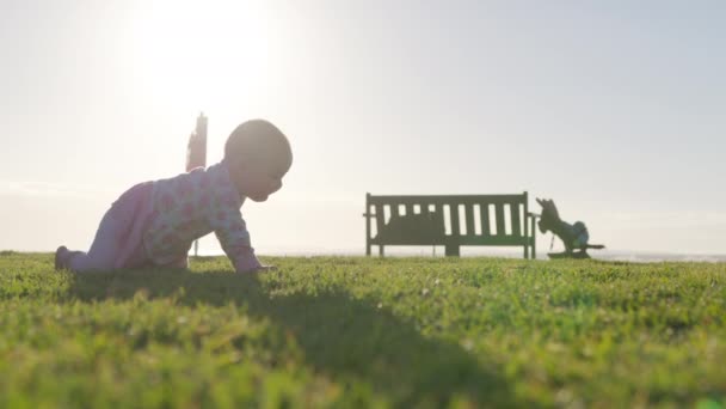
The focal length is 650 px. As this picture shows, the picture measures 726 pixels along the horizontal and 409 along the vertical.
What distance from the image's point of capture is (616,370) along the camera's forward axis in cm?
189

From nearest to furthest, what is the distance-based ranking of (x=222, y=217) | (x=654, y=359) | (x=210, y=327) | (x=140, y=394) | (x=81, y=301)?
(x=140, y=394) < (x=654, y=359) < (x=210, y=327) < (x=81, y=301) < (x=222, y=217)

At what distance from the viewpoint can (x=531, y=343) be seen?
2303mm

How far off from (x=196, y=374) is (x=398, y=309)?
5.05 feet

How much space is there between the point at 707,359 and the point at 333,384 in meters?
1.23

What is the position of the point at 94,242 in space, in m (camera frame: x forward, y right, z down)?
(5.93, -2.43, 0.34)

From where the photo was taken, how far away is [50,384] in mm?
1616

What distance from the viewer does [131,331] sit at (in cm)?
243

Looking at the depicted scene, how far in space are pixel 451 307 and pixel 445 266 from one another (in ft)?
11.6

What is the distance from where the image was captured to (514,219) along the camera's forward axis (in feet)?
41.1

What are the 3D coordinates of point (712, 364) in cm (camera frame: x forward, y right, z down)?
(196, 105, 48)

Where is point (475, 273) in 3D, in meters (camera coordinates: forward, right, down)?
(5.35, 0.92, 0.56)

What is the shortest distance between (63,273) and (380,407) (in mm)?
4628

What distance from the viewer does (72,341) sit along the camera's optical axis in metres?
2.20

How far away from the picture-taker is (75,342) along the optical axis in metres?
2.17

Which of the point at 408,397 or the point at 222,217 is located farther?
the point at 222,217

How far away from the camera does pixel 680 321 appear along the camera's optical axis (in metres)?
3.13

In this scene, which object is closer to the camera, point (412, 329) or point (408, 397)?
point (408, 397)

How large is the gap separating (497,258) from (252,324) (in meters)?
7.41

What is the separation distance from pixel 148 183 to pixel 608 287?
12.9ft

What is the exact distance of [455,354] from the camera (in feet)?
6.75

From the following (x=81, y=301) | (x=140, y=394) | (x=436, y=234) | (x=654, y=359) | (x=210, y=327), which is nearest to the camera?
(x=140, y=394)
